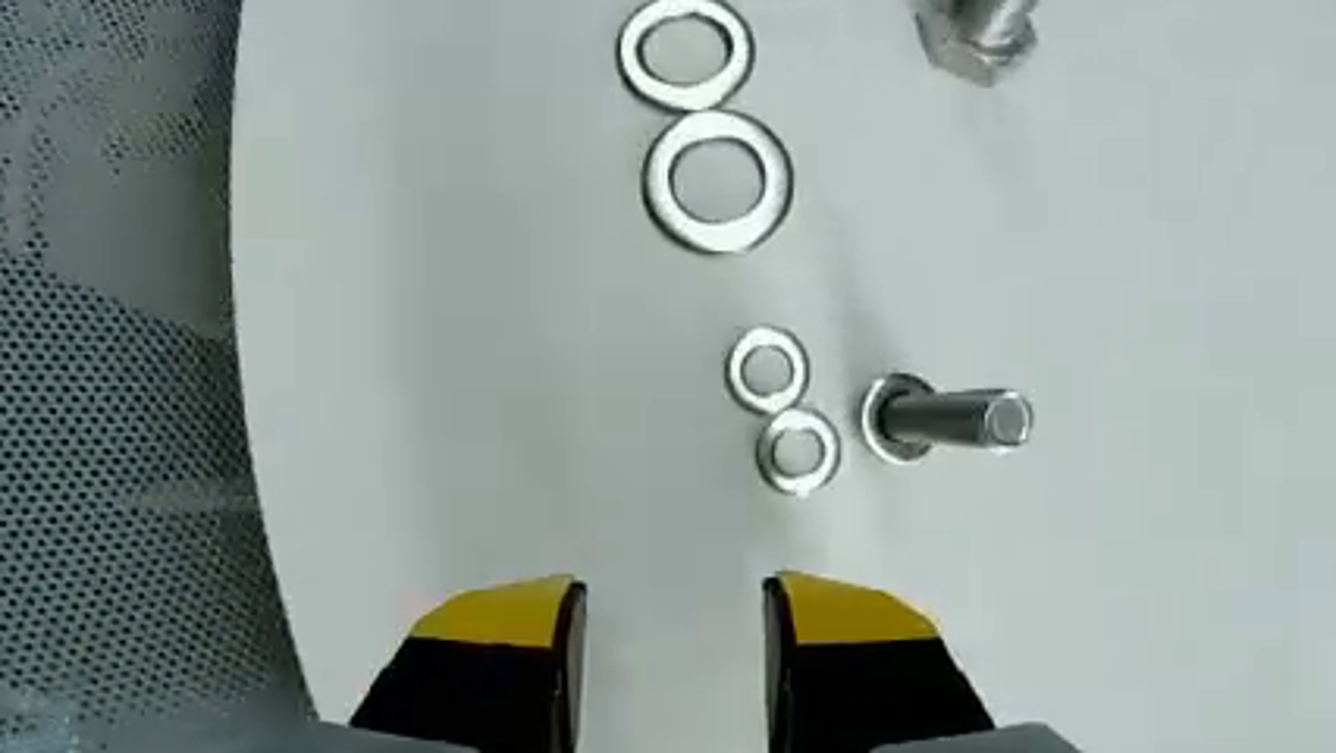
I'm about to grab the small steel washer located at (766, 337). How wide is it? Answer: 1.9 centimeters
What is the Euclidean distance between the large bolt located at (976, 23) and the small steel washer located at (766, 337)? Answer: 9.5 centimeters
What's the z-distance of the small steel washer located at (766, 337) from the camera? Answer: 14.8 centimeters
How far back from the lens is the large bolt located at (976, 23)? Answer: 14.1 centimeters
